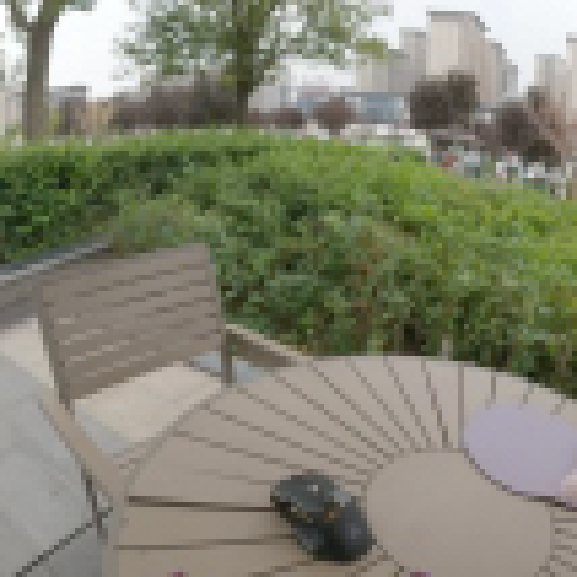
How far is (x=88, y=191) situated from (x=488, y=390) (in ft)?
10.981

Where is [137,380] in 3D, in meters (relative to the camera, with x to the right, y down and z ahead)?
(-0.761, 0.433, 2.257)

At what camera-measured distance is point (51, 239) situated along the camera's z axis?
10.505 feet

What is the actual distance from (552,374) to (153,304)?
153.1 cm

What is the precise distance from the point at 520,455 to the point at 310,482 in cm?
32.2

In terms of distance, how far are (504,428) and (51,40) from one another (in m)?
5.173

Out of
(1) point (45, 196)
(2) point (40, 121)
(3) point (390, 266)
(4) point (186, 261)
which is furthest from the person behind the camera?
(2) point (40, 121)

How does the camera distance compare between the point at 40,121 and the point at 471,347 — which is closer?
the point at 471,347

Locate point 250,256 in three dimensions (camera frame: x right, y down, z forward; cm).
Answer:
(-21.1, -18.9, 266.8)

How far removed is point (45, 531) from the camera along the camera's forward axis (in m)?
1.268

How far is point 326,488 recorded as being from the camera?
0.468m

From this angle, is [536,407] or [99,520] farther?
[99,520]

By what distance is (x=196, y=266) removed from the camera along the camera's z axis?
1.231 m

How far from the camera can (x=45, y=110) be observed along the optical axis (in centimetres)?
411.6

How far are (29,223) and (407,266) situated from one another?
8.428ft

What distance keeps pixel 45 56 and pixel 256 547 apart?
5.063 m

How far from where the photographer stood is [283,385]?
2.449 ft

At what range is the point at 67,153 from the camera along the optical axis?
10.359ft

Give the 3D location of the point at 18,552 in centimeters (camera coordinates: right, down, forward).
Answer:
(-89.4, 78.6, 115.9)

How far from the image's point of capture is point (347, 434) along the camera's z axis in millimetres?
628

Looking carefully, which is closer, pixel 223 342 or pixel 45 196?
pixel 223 342

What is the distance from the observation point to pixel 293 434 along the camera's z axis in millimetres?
623

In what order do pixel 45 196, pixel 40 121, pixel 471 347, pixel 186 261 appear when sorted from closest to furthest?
pixel 186 261 < pixel 471 347 < pixel 45 196 < pixel 40 121
